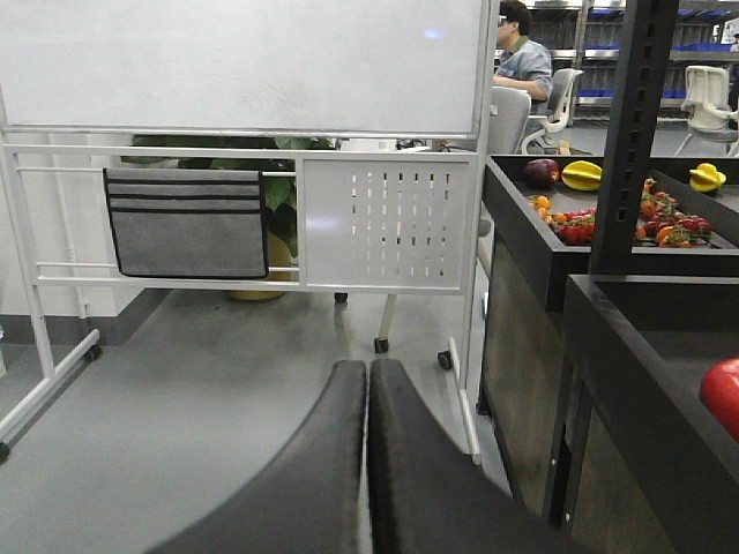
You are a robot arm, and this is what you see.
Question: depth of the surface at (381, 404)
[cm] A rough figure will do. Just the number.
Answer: 10

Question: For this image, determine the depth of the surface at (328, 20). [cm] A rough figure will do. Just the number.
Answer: 132

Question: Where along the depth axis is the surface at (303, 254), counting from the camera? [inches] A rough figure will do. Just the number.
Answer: 60

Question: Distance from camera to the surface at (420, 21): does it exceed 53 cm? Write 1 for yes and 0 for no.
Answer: 1

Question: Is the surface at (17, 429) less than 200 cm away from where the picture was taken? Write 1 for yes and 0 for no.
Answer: 1

